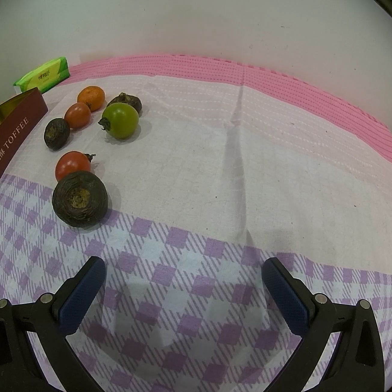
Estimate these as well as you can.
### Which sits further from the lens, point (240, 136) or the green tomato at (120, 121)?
Point (240, 136)

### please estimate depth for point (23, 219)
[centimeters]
11.3 cm

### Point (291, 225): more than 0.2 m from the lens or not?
Nope

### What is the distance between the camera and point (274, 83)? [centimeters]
28.1 cm

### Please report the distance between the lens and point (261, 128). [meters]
0.192 m

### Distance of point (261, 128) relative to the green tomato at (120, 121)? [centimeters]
14.8 cm

